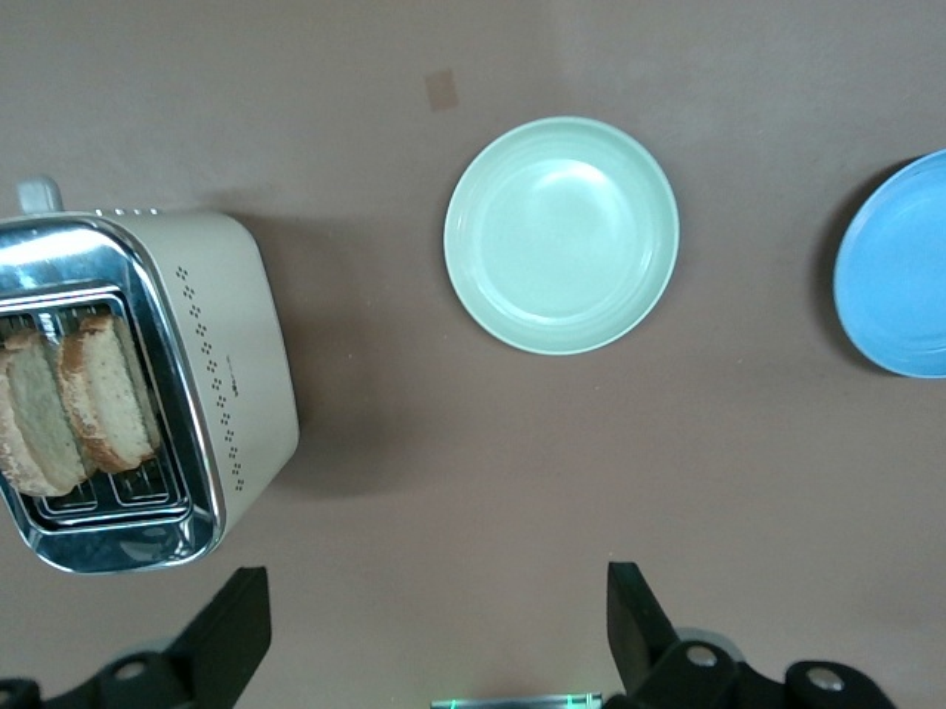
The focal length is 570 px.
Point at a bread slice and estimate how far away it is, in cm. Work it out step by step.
Location: (99, 372)
Edges: (83, 320), (126, 470)
Apparent size = sqrt((126 - 83)^2 + (470 - 320)^2) = 156 px
Real size: about 9.7 cm
Depth = focal length * real size / apparent size = 570 * 9.7 / 156 = 35.4 cm
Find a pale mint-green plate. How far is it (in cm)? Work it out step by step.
Location: (563, 229)
Edges: (561, 117), (561, 353)
Apparent size = 353 - 117 = 236 px
Real size: about 20.1 cm
Depth = focal length * real size / apparent size = 570 * 20.1 / 236 = 48.5 cm
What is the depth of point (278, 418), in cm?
49.7
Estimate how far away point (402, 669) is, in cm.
64.3
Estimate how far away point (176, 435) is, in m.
0.379
